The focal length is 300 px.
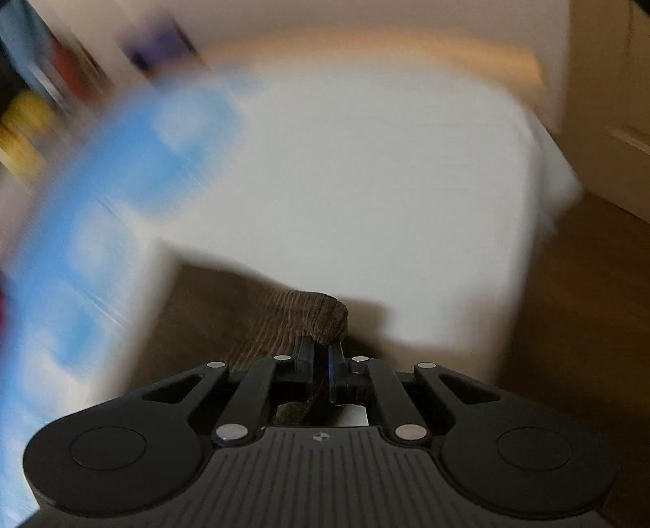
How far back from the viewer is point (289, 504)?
0.039 meters

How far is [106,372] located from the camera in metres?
0.302

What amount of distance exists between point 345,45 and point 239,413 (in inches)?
21.41

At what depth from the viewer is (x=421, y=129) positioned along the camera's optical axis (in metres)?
0.279

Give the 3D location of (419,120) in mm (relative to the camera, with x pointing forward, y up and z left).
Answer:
(286, 164, -103)

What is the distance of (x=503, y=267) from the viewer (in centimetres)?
19.6

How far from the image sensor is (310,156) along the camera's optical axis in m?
0.318

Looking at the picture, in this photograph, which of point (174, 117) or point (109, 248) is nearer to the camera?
point (109, 248)

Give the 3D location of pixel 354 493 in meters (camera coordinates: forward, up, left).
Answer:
(0.041, -0.037, -0.005)

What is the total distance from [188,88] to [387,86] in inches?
20.77

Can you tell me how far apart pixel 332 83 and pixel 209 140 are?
0.209m

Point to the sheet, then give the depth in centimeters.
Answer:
(365,182), 27.3 centimeters

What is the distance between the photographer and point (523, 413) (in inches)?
2.20

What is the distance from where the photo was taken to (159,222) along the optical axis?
384 millimetres

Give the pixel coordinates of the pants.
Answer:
(284,320)

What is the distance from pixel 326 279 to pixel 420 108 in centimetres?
22.3

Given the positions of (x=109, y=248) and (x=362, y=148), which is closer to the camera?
(x=362, y=148)

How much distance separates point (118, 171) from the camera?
0.556 metres

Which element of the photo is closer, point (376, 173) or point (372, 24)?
point (376, 173)
